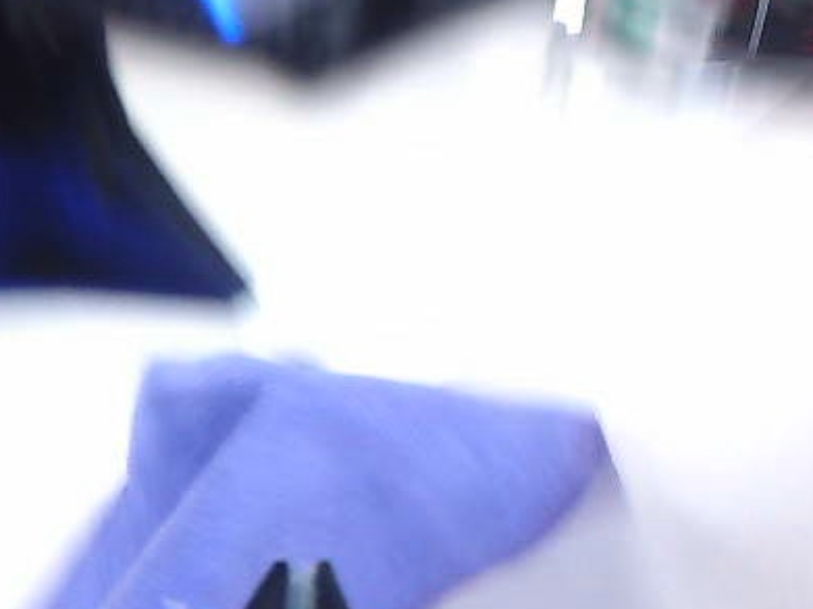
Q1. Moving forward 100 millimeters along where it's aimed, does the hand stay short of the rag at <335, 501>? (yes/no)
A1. Yes.

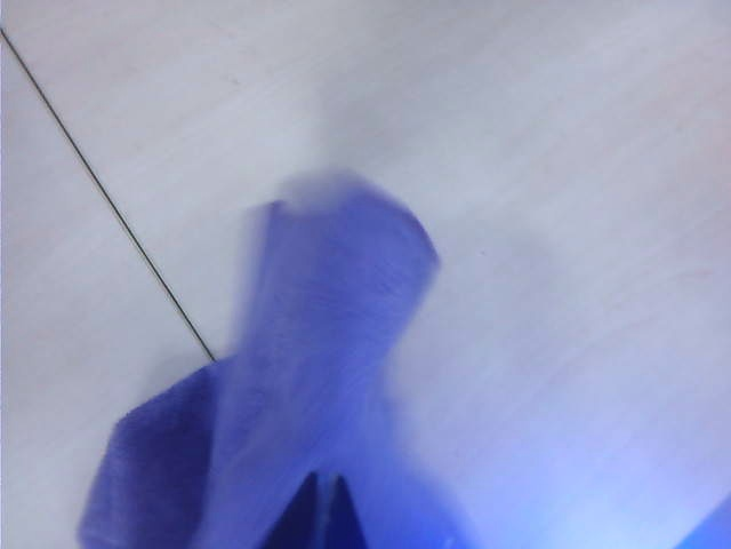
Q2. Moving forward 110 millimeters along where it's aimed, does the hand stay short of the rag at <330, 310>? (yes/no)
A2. Yes.

